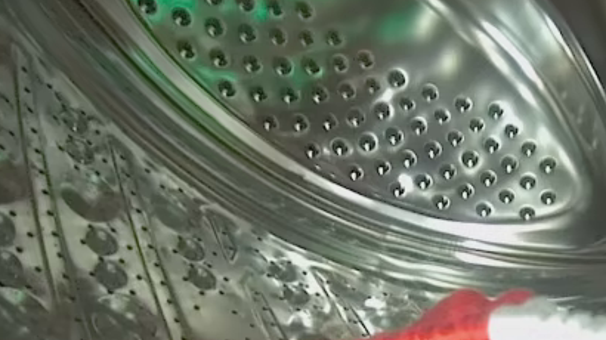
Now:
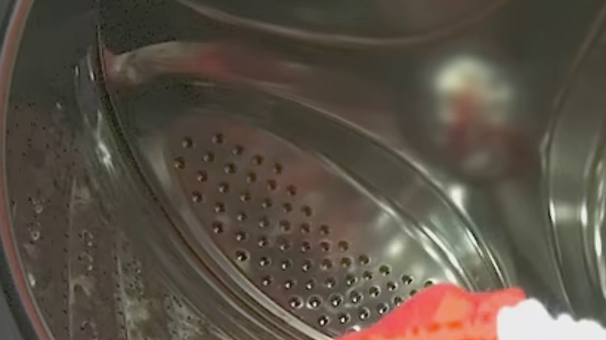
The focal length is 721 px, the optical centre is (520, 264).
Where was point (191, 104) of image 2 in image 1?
out of view
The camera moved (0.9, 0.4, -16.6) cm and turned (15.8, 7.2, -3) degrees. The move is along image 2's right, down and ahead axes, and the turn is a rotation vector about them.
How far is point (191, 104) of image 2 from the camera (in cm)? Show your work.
Same point in image 1: out of view, so can't triangulate
Estimated depth ≈ 48.2 cm
